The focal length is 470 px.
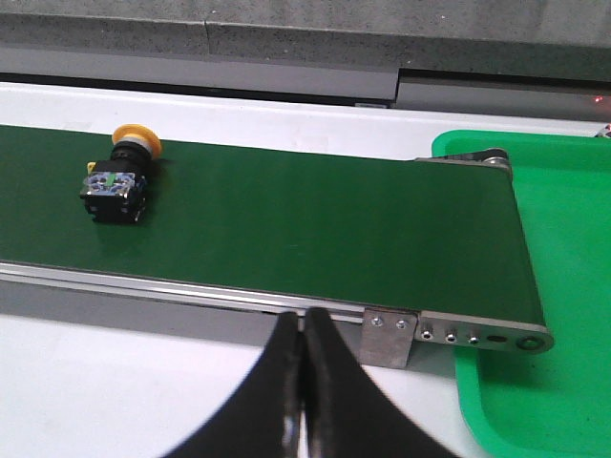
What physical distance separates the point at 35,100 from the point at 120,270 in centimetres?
38.5

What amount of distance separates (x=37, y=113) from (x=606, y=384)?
62.4 cm

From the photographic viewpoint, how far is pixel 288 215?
1.147 ft

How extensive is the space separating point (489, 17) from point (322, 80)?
0.20m

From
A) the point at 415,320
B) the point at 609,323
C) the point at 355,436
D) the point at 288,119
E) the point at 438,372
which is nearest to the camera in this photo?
the point at 355,436

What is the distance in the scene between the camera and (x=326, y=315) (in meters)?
0.10

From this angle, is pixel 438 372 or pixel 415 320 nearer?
pixel 415 320

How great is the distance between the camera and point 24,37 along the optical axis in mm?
568

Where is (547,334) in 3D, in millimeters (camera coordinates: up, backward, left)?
(-68, -277, -143)

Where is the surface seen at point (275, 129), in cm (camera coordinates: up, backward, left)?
(10.2, -54.1, 3.1)

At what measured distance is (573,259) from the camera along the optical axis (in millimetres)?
404

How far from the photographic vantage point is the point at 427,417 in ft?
1.03

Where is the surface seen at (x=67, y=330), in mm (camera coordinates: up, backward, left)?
(-85, -359, 178)

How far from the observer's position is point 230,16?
52.5 cm

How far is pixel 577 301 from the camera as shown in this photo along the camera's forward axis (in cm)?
37.3

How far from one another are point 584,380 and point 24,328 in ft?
1.34

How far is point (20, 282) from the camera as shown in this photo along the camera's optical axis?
329 millimetres

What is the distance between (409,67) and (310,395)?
489 mm

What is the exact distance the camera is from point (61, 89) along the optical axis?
0.60 m

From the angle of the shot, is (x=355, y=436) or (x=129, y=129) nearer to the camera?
(x=355, y=436)

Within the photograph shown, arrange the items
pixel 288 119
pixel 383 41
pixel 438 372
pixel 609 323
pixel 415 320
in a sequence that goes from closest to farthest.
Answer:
pixel 415 320, pixel 438 372, pixel 609 323, pixel 383 41, pixel 288 119

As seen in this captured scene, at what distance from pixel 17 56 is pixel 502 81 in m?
0.59

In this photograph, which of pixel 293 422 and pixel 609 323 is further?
pixel 609 323
